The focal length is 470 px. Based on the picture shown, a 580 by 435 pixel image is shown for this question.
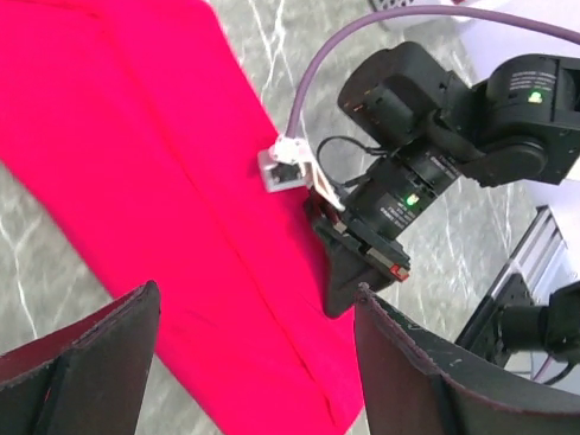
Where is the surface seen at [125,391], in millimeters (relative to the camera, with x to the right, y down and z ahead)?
(-42, 44, 114)

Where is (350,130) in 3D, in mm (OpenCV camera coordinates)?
(70, -100, 546)

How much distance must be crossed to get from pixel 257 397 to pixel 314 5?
436 mm

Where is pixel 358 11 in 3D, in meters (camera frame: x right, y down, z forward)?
(0.087, -0.261, 0.603)

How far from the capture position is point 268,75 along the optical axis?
483mm

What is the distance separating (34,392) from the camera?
0.235 ft

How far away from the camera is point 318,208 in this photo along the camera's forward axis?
394mm

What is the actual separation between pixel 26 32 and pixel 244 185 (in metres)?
0.202

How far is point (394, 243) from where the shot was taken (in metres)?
0.402

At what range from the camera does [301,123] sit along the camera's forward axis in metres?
0.498

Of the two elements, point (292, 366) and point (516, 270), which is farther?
point (516, 270)

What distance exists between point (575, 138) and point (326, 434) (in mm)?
316

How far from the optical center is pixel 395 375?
0.325ft

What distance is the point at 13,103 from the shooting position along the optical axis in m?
0.317

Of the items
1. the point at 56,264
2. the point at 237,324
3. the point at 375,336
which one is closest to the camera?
the point at 375,336

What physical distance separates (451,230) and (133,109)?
44.4 cm

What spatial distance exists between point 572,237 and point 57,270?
2.764 ft

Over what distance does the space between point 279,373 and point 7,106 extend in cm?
29.9

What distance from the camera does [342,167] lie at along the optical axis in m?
0.523

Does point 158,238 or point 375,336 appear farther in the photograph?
point 158,238

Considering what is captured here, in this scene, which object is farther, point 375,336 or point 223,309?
point 223,309

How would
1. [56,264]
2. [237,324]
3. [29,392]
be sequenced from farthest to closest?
[237,324]
[56,264]
[29,392]

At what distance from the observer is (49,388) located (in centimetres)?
7.6
